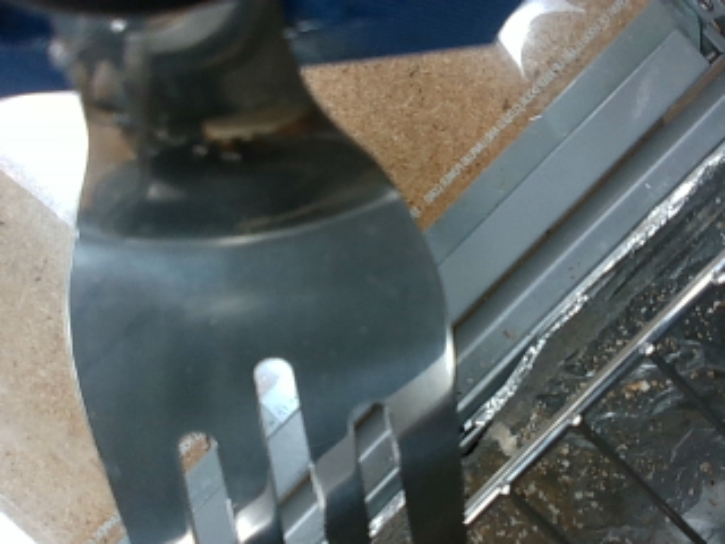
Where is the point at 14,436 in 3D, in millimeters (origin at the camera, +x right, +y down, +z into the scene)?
(-128, 60, 250)

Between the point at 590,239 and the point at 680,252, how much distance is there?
30mm

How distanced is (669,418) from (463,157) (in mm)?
109

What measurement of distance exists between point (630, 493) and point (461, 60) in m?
0.15

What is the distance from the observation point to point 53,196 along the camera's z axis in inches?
9.25

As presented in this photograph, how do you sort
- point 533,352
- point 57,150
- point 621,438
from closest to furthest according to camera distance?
point 533,352
point 621,438
point 57,150

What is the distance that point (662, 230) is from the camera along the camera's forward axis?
6.78 inches

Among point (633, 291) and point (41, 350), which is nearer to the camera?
point (633, 291)

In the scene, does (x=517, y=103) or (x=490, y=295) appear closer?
(x=490, y=295)

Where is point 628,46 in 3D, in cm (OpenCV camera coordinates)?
(6.6, -5.8, 18.2)

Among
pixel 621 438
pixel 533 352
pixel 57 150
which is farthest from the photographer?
pixel 57 150

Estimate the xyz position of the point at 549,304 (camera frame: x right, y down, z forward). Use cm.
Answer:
(4.4, 0.9, 17.3)

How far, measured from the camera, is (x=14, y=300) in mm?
240

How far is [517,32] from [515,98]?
22mm

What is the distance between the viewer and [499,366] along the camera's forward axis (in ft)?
0.57

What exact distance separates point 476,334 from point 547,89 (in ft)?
0.37

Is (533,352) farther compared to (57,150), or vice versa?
(57,150)

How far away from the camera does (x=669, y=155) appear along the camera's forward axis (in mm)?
173

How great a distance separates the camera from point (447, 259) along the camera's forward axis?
0.18m

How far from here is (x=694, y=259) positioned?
0.19 m

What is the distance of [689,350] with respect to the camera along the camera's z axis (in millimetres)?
196

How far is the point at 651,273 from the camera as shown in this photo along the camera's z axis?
18.6 centimetres

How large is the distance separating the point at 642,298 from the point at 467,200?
56 mm
